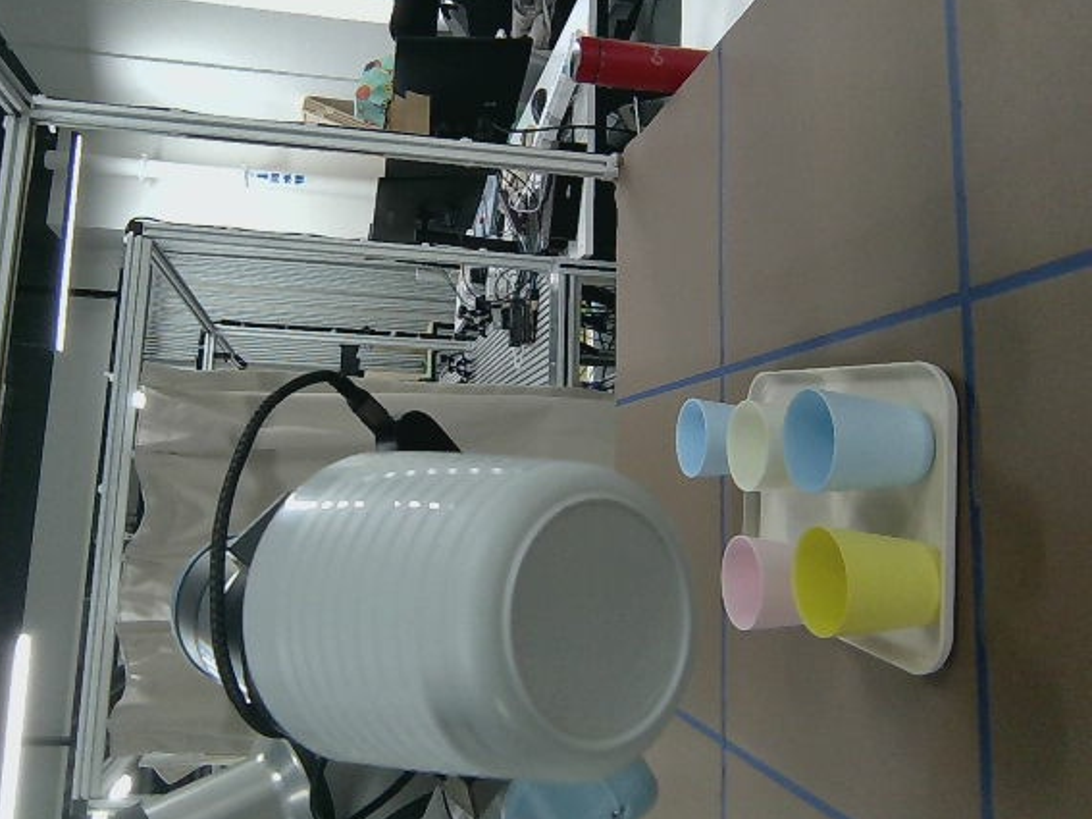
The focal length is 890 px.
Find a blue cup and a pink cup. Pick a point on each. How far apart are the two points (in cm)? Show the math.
Blue cup: pixel (846, 440), depth: about 60.7 cm
Pink cup: pixel (755, 573), depth: about 73.5 cm
Difference in the image plane: about 12.3 cm
Depth difference = 73.5 - 60.7 = 12.8 cm
Distance = sqrt(difference in the image plane^2 + depth difference^2) = sqrt(12.3^2 + 12.8^2) = 17.8 cm
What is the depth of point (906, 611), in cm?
59.5
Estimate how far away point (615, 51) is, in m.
1.262
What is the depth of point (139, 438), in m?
1.833
